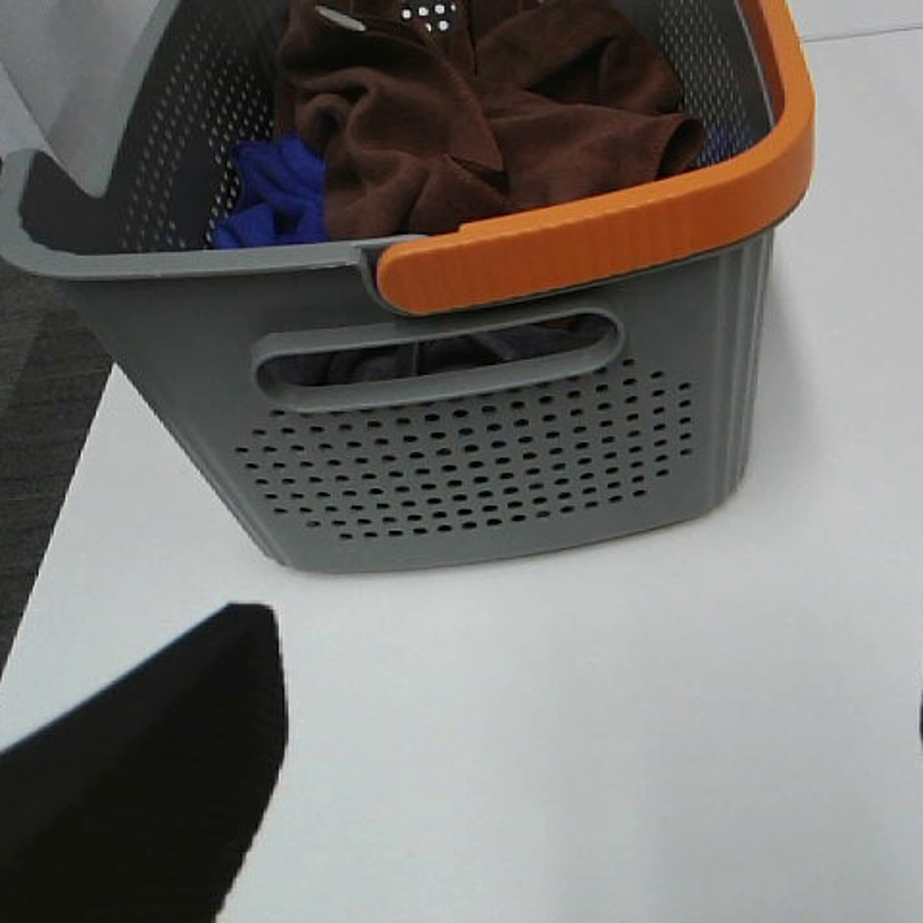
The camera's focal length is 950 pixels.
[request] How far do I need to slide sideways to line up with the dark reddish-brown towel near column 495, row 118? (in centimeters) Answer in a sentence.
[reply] Taken left-right from the claw, the dark reddish-brown towel near column 495, row 118 is located 4.9 centimeters to the left.
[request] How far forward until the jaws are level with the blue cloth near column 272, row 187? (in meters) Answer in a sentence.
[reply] Looking down the gripper's axis, the fingertips are behind the blue cloth near column 272, row 187 by 0.388 meters.
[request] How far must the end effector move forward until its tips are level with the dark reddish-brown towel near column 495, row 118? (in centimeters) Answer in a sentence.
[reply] Counting only the direction the gripper points, the dark reddish-brown towel near column 495, row 118 is ahead of the jaw tips by 39.9 centimeters.
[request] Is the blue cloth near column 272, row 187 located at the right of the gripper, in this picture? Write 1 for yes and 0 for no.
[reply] 0
